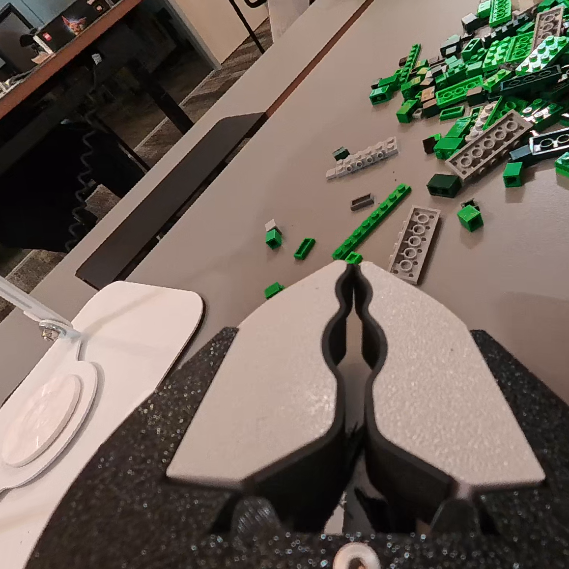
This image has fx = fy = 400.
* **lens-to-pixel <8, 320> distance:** 19.4 inches
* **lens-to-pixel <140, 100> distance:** 158.7 inches
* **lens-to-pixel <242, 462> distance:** 2.7 inches
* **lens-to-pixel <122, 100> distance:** 155.6 inches
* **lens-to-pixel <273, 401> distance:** 3.1 inches
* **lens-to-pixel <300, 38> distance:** 22.3 inches
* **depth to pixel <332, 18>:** 21.3 inches
